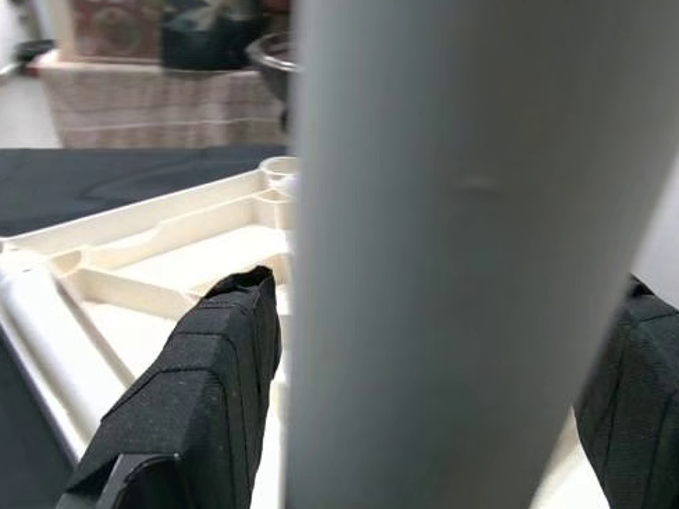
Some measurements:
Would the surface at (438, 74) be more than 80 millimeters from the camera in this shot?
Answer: nope
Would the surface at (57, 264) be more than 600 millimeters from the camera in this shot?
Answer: nope
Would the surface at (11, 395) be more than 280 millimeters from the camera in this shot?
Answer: yep
